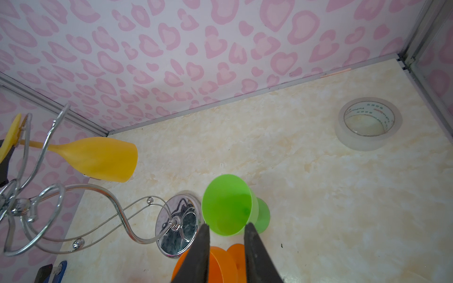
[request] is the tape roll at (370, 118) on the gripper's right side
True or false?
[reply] true
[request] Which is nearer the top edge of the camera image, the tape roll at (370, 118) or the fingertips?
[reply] the tape roll at (370, 118)
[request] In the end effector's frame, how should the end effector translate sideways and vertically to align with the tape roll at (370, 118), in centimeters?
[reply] right: 33.1 / down: 2.7
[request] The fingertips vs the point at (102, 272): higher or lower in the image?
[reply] higher
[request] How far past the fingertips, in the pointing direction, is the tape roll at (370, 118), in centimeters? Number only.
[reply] 27.6
